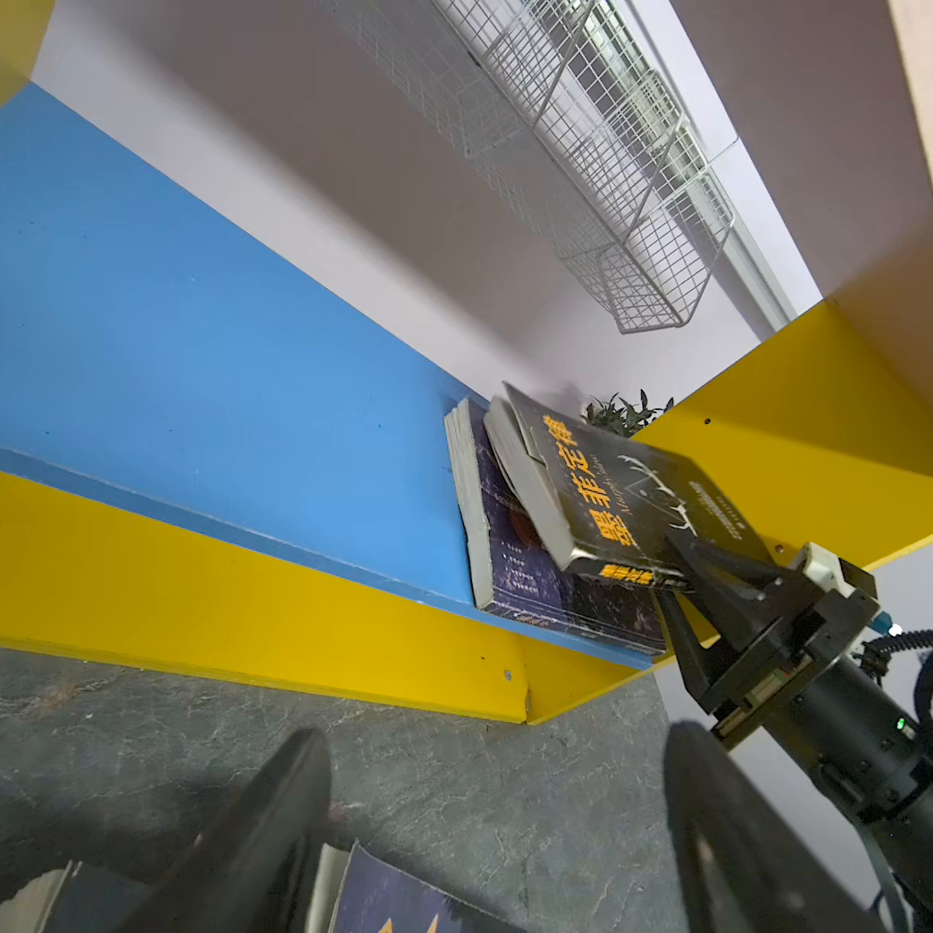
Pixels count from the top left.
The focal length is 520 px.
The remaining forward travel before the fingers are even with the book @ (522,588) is 19.5 cm.
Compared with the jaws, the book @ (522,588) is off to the right.
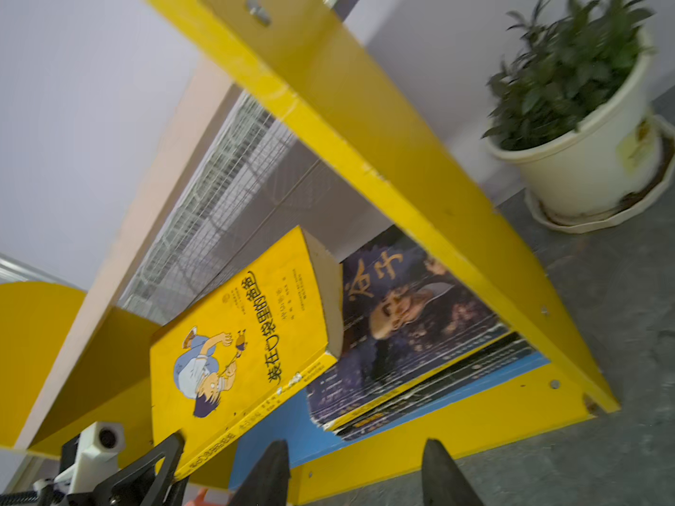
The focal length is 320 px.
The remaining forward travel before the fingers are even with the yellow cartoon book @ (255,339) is 17.2 cm.
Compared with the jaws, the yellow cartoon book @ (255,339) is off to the left.
